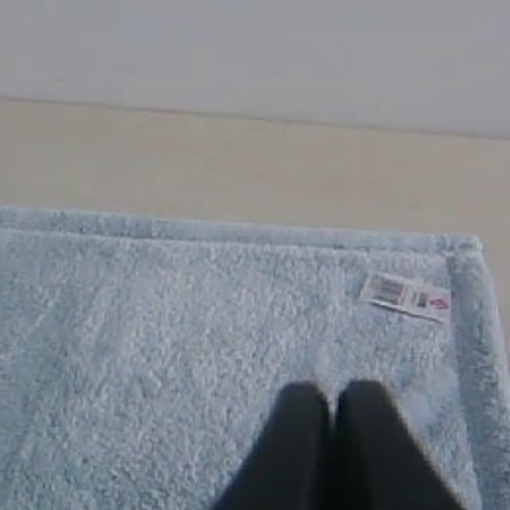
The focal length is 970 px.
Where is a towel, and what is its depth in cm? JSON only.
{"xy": [10, 394], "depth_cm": 41.5}
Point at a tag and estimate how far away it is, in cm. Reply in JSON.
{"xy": [404, 294], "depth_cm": 51.5}
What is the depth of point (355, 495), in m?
0.092
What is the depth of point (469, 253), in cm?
55.8
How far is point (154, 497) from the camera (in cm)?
37.3
